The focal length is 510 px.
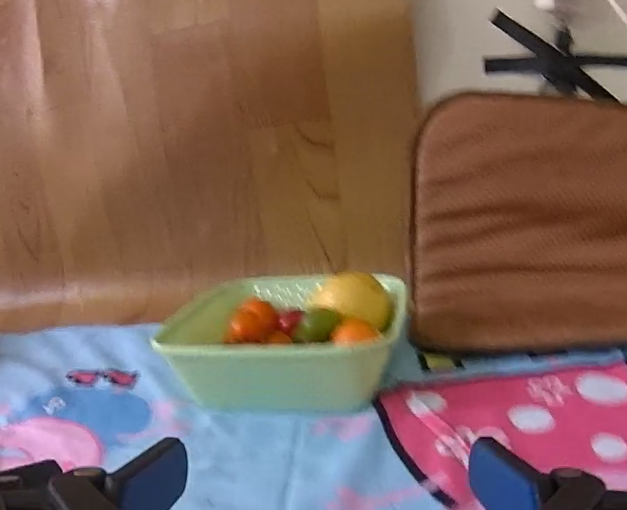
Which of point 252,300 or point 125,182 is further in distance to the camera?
point 125,182

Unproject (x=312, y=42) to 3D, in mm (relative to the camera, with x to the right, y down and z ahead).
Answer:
(-1, -211, 480)

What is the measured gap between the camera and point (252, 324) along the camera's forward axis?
38.5cm

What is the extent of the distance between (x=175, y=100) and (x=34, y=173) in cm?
21.0

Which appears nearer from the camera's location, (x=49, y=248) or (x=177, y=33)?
(x=177, y=33)

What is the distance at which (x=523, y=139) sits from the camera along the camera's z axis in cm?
48.8

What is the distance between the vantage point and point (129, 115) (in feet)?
1.726

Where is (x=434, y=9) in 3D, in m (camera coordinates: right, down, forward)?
(0.122, -0.258, 0.482)

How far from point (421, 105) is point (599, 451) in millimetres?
377

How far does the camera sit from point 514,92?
19.34 inches

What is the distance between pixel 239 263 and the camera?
1.889 feet

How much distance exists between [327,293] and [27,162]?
1.385 ft

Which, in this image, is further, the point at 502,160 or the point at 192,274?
the point at 192,274

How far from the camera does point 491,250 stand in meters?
0.518

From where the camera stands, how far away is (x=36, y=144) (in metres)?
0.552

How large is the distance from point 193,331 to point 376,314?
145 mm

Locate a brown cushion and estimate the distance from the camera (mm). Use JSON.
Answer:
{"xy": [566, 226], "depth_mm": 502}

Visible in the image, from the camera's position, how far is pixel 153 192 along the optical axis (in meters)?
0.555

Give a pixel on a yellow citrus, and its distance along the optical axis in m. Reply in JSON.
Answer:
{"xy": [352, 296], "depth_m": 0.397}
